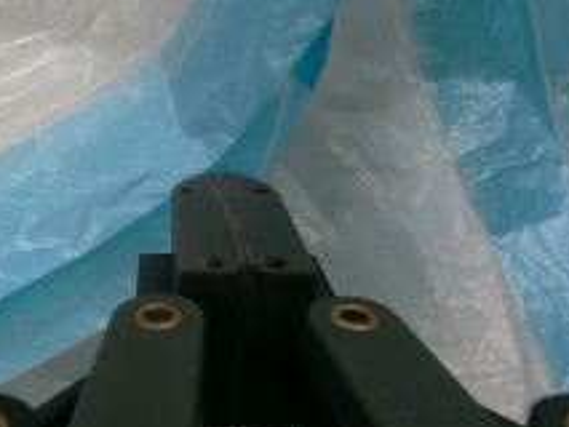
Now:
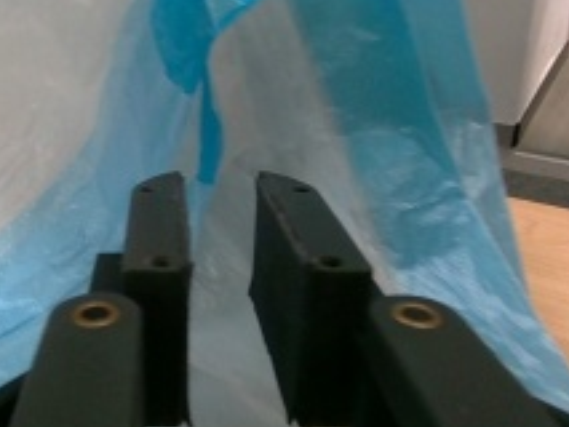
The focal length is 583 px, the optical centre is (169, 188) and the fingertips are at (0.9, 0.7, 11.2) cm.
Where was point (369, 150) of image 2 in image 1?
[461, 99]
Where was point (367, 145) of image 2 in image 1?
[457, 93]
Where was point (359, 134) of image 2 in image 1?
[448, 80]
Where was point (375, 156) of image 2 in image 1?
[467, 105]
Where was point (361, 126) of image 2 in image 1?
[452, 71]
